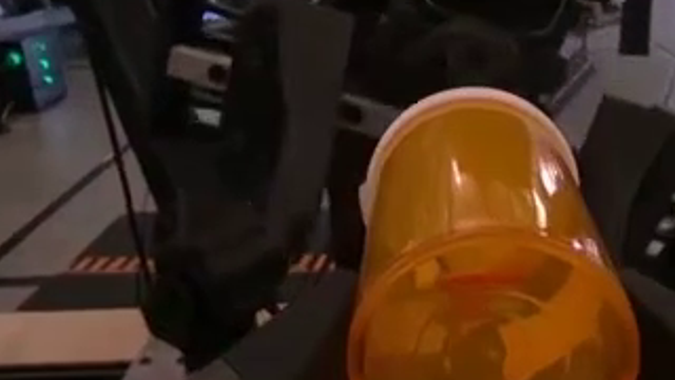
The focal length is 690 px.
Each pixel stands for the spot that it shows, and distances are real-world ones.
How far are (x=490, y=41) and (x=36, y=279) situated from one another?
2704 millimetres

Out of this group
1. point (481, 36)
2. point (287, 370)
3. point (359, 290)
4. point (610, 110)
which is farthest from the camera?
point (481, 36)

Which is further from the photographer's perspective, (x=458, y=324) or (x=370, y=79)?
(x=370, y=79)

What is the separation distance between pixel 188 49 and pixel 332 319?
153 mm

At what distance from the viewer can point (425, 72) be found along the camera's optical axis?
0.219 meters

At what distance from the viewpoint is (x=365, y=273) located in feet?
0.319

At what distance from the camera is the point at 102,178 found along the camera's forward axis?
354.3cm

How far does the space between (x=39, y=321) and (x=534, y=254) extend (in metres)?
0.679

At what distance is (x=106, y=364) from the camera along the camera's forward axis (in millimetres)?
583

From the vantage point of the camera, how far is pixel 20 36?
4336mm

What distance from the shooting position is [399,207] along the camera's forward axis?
0.334 ft

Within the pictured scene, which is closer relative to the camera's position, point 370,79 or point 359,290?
point 359,290

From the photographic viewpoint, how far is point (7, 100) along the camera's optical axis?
440.9 centimetres

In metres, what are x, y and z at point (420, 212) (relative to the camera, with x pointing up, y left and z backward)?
(-0.003, -0.012, -0.097)

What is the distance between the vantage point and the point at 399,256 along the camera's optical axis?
0.090 m

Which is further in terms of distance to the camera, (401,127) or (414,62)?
(414,62)

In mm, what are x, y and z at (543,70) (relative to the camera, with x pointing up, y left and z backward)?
(41, -72, -230)

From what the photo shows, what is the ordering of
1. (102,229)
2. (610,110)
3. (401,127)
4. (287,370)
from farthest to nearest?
(102,229) → (610,110) → (401,127) → (287,370)

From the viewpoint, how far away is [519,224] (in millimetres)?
87

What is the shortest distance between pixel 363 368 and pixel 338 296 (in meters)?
0.011

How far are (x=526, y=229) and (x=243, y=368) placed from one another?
3.9 cm

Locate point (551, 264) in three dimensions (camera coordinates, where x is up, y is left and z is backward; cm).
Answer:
(-1.0, -2.8, -8.5)
